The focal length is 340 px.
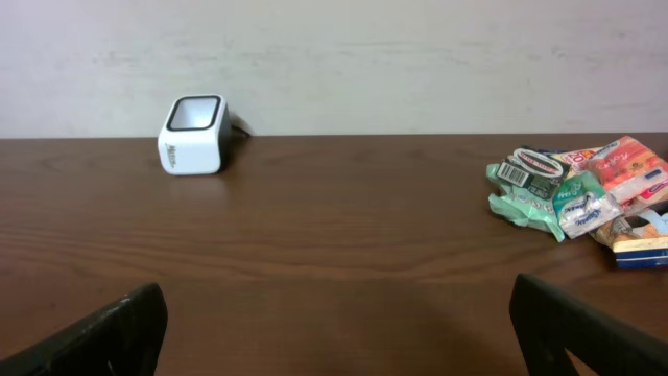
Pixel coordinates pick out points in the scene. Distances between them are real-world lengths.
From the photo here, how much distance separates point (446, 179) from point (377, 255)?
191 millimetres

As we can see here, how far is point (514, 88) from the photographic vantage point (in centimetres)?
57.4

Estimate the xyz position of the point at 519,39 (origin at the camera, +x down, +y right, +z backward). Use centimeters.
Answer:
(-23.5, 30.0, -53.5)

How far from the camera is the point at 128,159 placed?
561mm

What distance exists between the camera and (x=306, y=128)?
615mm

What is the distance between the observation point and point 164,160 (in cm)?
48.8

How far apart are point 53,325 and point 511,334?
1.267 feet

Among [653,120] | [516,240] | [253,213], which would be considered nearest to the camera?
[516,240]

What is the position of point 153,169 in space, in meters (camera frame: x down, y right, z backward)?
(-0.026, -0.276, -0.525)

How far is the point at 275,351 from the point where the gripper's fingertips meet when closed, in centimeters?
19.9

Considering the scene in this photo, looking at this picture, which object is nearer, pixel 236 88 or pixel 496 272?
pixel 496 272

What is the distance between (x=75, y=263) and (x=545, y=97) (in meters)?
0.719

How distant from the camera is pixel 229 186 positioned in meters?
0.476

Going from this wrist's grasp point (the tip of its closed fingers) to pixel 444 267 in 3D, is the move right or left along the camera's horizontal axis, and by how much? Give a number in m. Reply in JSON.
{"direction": "right", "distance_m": 0.112}

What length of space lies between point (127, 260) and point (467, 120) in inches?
21.91

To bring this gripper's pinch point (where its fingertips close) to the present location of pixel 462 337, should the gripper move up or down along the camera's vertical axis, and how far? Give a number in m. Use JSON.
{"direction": "down", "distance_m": 0.086}

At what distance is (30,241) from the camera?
387 millimetres

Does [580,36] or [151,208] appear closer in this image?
[151,208]

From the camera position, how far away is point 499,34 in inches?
20.97

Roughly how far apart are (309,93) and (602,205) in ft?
1.421

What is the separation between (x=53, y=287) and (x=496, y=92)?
662mm

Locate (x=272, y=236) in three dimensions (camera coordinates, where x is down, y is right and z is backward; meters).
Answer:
(0.056, -0.065, -0.382)

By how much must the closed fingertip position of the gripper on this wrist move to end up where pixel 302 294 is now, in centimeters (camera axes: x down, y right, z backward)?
(6.4, -2.6, -21.7)

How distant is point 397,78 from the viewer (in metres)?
0.566

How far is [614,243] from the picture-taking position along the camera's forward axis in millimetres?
320

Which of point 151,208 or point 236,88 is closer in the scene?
point 151,208

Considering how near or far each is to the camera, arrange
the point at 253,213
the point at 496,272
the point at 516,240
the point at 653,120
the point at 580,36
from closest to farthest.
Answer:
the point at 496,272 < the point at 516,240 < the point at 253,213 < the point at 580,36 < the point at 653,120
